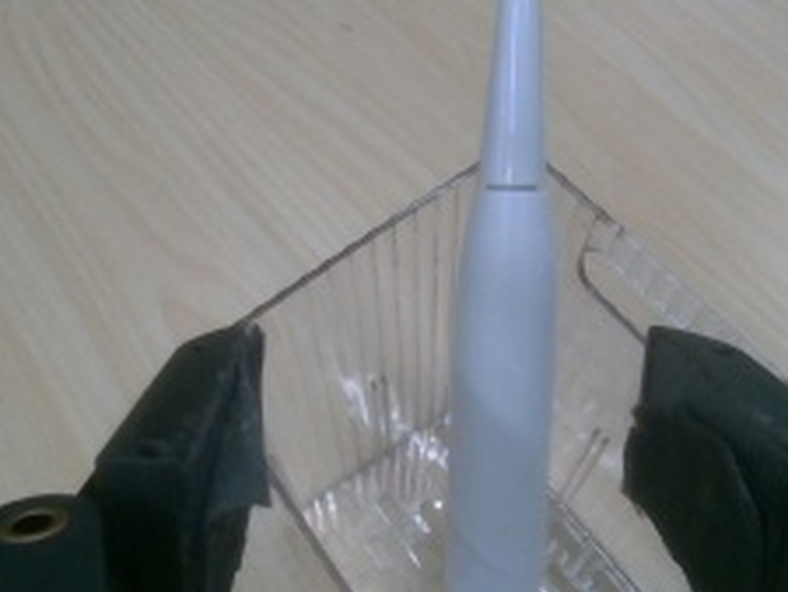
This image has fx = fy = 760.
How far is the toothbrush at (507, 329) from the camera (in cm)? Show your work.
Actual size ≈ 2.1 cm
Edges: (455, 327), (553, 331)
Size in pixels = √((553 - 455)² + (331 - 327)²) = 98 px
Depth = focal length · actual size / size in pixels = 760 · 2.1 / 98 = 16.3 cm
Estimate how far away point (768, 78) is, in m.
0.359
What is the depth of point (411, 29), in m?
0.382
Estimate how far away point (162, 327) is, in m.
0.292
